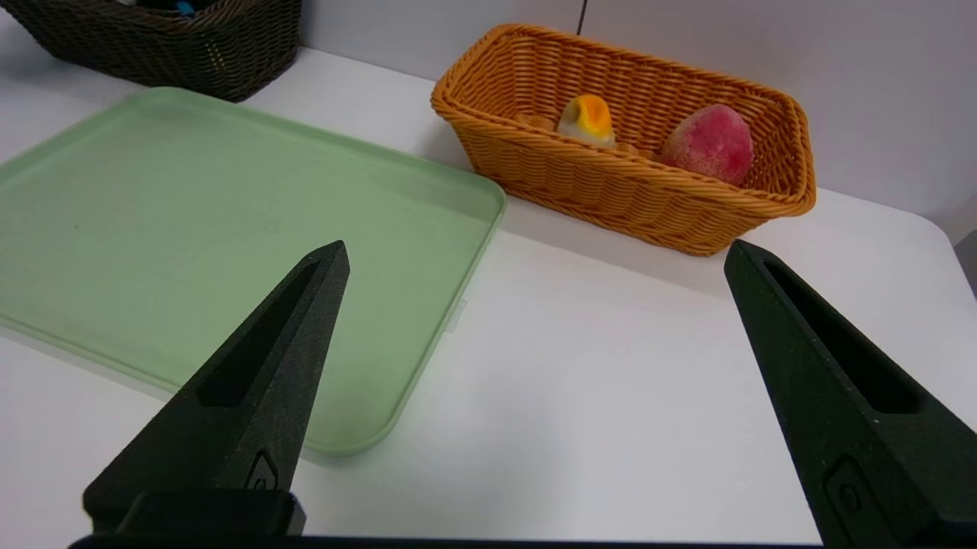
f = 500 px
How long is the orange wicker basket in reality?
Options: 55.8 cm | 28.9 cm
28.9 cm
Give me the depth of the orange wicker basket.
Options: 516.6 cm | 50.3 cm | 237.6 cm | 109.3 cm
50.3 cm
